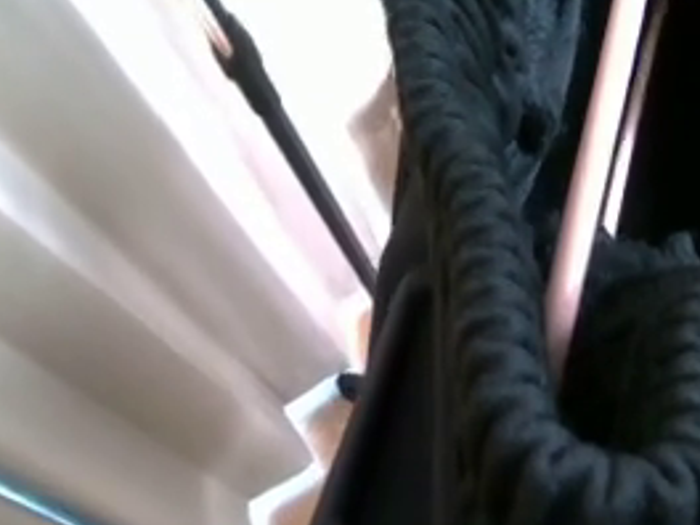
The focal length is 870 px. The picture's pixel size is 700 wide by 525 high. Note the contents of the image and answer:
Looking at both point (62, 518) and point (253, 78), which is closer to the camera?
point (253, 78)

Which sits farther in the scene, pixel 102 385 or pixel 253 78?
pixel 102 385

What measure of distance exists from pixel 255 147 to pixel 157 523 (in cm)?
50.5

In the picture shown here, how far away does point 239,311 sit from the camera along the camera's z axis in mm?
1216

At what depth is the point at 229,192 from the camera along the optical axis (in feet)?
3.499

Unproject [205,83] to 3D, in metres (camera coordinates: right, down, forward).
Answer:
(-0.170, -0.216, 1.098)

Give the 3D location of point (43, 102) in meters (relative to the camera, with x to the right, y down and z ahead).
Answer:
(-0.283, -0.149, 0.863)

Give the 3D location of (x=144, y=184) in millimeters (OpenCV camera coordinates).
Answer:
(-220, -84, 987)

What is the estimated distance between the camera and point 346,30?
129.7cm

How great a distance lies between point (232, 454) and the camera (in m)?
1.247

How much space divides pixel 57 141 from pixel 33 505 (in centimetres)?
36.3

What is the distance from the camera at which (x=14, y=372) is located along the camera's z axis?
2.947ft

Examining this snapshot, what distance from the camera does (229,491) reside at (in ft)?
4.291

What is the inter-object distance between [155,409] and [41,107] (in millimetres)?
405

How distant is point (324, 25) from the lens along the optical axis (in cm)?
126.1

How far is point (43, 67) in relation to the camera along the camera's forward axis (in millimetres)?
840

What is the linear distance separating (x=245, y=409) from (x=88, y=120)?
18.20 inches

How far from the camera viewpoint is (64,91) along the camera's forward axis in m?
0.868

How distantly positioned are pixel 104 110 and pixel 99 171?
7.5 centimetres

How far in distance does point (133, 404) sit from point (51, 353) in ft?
0.496
